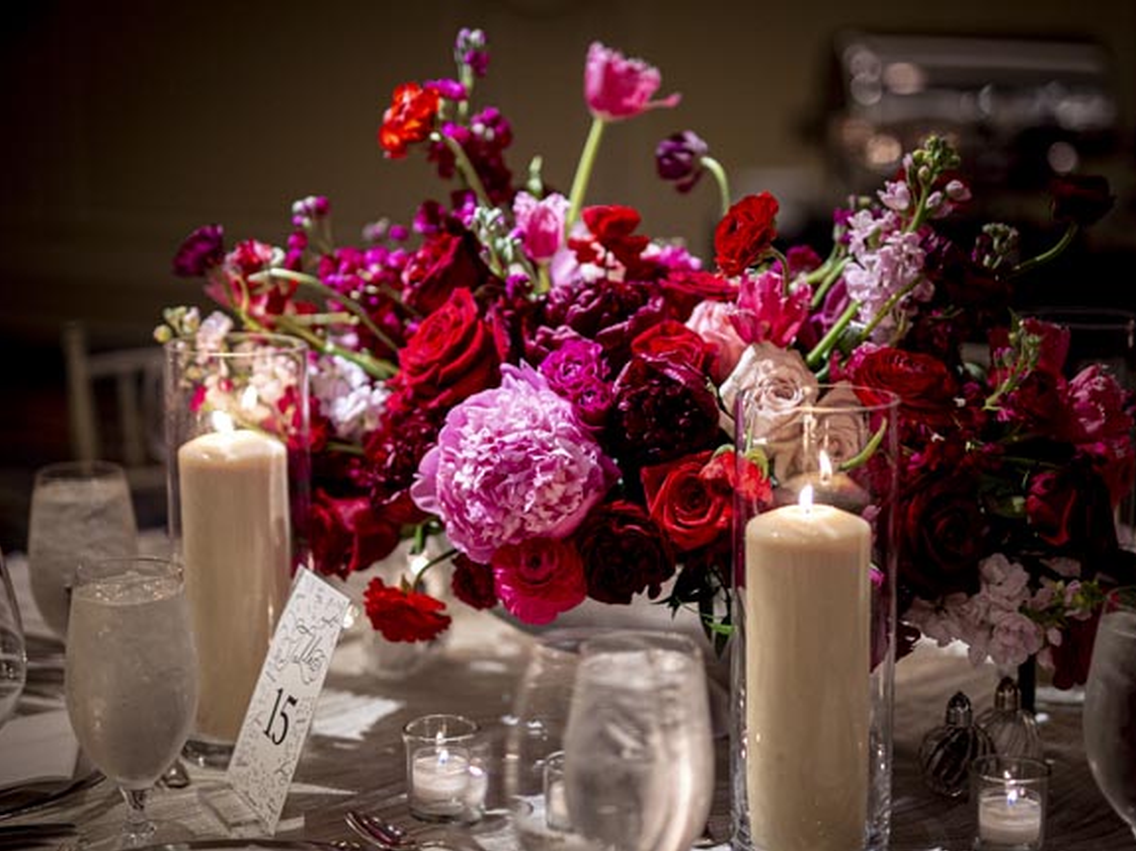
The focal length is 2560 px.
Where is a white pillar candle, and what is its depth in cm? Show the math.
Position in the image: (234, 563)
Edges: (230, 741), (238, 429)
Apparent size = √((238 − 230)² + (741 − 429)²) = 312 px
Real size ≈ 21.4 cm
Distance = focal length × real size ÷ apparent size = 2560 × 21.4 ÷ 312 = 175.6 cm
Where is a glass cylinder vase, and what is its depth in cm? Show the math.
Position in the image: (236, 508)
Edges: (224, 765), (243, 334)
Apparent size = √((243 − 224)² + (765 − 334)²) = 431 px
Real size ≈ 29.6 cm
Distance = focal length × real size ÷ apparent size = 2560 × 29.6 ÷ 431 = 175.8 cm
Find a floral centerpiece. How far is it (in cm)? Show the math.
Position in the image: (647, 370)
Edges: (172, 314), (1129, 449)
Apparent size = √((1129 − 172)² + (449 − 314)²) = 966 px
Real size ≈ 63.5 cm
Distance = focal length × real size ÷ apparent size = 2560 × 63.5 ÷ 966 = 168.3 cm
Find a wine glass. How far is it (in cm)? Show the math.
Position in the image: (131, 680)
Edges: (125, 557), (139, 846)
Apparent size = √((139 − 125)² + (846 − 557)²) = 289 px
Real size ≈ 17.3 cm
Distance = focal length × real size ÷ apparent size = 2560 × 17.3 ÷ 289 = 153.2 cm
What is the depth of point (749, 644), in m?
1.51
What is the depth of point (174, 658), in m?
1.54
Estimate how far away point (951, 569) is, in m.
1.60
